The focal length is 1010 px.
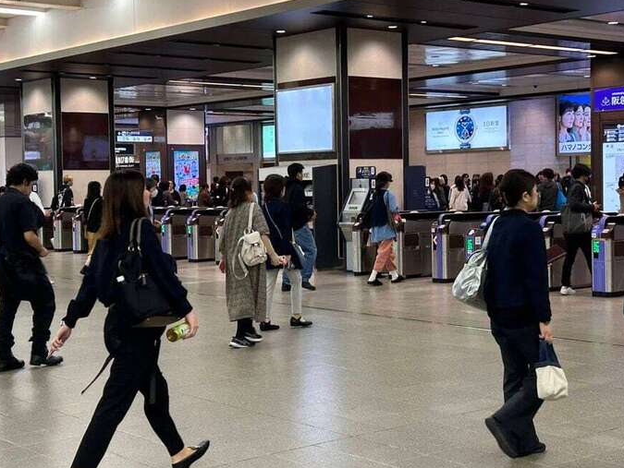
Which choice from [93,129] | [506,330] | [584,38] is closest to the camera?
[506,330]

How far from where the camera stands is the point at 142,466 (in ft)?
17.0

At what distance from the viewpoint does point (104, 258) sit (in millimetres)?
4695

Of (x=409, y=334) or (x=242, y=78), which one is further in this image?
(x=242, y=78)

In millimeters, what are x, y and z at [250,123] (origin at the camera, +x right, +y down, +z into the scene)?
(-2570, -4679, 42585)

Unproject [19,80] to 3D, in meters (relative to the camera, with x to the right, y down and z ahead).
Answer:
(-6.80, -3.58, 23.69)

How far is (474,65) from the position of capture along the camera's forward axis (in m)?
24.4

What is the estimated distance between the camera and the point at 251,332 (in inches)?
357

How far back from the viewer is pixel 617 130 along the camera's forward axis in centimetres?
2099

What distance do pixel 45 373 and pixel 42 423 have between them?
5.76 feet

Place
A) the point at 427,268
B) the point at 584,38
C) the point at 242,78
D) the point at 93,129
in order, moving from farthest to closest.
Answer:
the point at 242,78 > the point at 93,129 > the point at 584,38 > the point at 427,268

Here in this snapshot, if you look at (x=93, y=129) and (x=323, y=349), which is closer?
(x=323, y=349)

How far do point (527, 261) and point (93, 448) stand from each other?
7.14 ft

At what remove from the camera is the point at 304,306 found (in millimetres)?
11770

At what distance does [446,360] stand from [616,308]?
150 inches

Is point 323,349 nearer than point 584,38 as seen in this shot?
Yes

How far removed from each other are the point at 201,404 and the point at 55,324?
4938mm

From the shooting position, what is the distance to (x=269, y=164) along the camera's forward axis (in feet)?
129

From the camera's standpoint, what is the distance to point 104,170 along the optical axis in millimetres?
23446

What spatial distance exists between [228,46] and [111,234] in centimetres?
1426

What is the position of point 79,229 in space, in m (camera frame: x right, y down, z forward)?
(-4.87, -0.10, 21.32)

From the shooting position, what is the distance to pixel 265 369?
775 cm

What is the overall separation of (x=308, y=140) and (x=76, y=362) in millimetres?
8827
